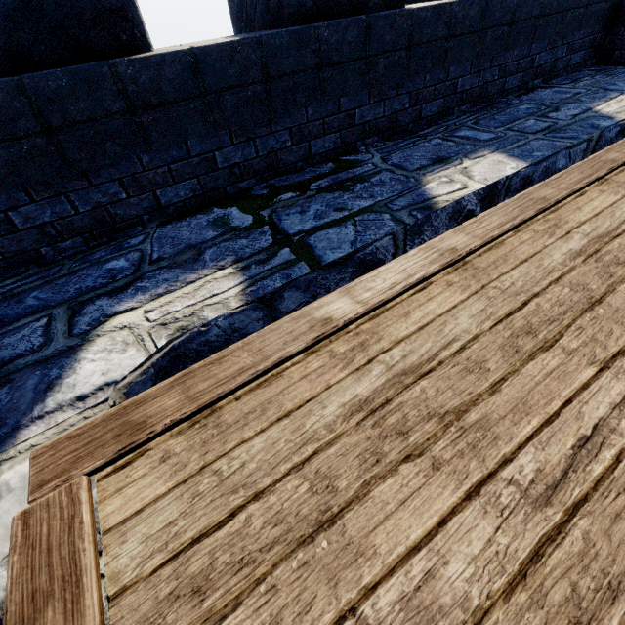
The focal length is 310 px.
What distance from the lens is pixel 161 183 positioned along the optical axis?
2.49 metres

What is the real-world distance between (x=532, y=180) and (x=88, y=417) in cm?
356

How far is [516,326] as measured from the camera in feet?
4.53

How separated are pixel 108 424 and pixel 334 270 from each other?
138 cm

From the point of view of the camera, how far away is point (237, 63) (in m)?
2.33

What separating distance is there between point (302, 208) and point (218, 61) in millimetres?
1184

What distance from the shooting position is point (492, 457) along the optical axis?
3.32 feet

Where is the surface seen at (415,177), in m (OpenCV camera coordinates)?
(0.87, -1.14, 2.63)

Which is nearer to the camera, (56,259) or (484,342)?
(484,342)

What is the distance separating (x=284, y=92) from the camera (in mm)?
2615

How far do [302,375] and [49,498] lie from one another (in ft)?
3.11

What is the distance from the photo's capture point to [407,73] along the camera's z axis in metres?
3.15

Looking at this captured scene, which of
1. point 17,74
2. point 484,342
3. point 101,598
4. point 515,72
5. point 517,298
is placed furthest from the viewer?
point 515,72

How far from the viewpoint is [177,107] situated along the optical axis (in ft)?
7.47

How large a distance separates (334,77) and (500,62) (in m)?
2.47

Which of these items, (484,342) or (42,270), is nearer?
(484,342)

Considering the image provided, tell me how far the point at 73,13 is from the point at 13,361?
7.03ft

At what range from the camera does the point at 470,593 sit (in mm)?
791

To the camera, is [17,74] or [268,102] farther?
[268,102]

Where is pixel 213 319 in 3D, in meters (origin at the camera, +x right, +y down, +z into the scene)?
(-0.52, 0.04, 1.65)

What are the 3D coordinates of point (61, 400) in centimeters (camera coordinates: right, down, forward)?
(-110, 39, 137)

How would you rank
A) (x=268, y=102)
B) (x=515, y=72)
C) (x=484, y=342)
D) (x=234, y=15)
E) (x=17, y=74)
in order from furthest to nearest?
(x=515, y=72)
(x=234, y=15)
(x=268, y=102)
(x=17, y=74)
(x=484, y=342)

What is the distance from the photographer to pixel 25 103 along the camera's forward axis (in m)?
1.87
